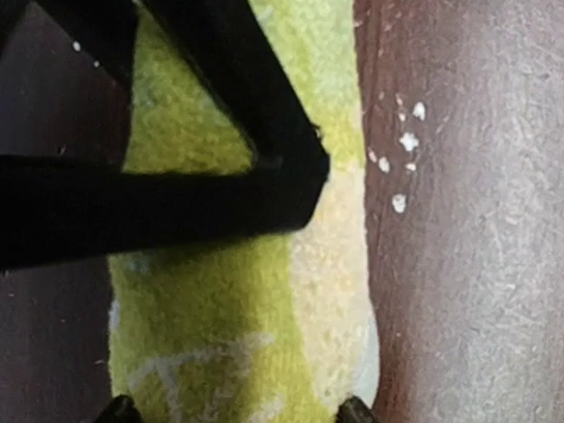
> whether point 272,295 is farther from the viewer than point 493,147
no
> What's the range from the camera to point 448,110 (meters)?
0.110 metres
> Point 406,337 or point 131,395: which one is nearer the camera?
point 131,395
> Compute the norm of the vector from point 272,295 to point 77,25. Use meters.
0.063 metres
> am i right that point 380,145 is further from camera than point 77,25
yes
